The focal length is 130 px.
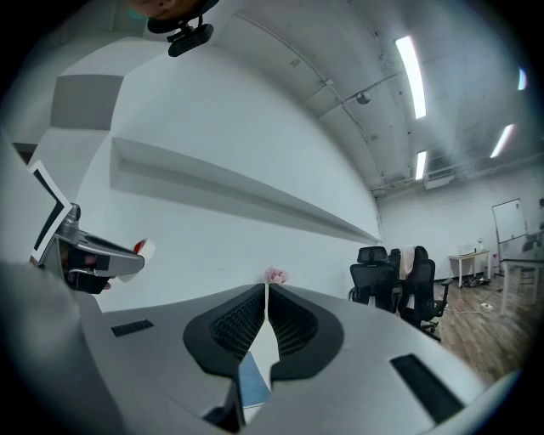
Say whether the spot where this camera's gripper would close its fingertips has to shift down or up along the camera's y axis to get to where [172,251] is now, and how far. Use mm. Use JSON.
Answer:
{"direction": "down", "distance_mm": 82}

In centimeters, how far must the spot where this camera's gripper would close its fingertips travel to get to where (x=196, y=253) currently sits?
52.8

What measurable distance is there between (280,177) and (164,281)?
2.509ft

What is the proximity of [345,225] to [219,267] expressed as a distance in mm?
1472

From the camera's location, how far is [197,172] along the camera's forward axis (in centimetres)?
53.5

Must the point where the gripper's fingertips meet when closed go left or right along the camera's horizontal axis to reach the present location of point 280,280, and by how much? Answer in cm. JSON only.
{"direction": "right", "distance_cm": 6.1}

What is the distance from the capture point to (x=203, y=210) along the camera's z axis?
1.874 feet

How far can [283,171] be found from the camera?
74.9cm

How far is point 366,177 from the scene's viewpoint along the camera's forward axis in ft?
9.48

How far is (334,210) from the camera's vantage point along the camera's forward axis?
43.99 inches

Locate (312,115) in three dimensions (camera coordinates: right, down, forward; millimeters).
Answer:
(585, -1397, 1411)

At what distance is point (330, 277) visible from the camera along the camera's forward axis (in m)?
1.18

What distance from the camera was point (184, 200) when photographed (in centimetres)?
52.4

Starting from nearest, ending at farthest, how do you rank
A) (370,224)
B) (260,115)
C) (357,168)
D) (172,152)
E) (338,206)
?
1. (172,152)
2. (260,115)
3. (338,206)
4. (370,224)
5. (357,168)

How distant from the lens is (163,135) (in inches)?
14.15

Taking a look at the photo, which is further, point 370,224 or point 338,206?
point 370,224

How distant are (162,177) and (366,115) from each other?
9.186 feet

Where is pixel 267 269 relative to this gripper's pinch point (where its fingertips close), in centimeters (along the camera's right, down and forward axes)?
(-0.2, 25.0, 62.9)

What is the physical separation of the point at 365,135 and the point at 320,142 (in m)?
1.23

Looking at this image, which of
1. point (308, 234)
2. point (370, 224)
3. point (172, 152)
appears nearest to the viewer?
point (172, 152)

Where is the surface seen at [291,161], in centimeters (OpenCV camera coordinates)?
(15.7, -38.9, 83.0)

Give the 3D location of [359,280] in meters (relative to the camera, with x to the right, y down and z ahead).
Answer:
(1.047, 0.714, 1.218)

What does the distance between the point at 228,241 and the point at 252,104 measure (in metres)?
0.90

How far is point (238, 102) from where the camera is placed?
0.63m

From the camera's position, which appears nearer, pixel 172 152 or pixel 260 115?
pixel 172 152

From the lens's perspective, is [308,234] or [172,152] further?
[308,234]

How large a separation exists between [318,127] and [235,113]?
1.32 metres
